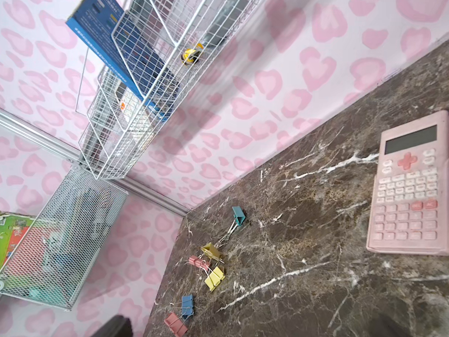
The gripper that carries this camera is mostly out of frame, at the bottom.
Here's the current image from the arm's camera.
For the fingertips to be even with the pink calculator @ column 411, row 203, the arm must advance 176 mm.
Measured against the claw, the pink calculator lies right.
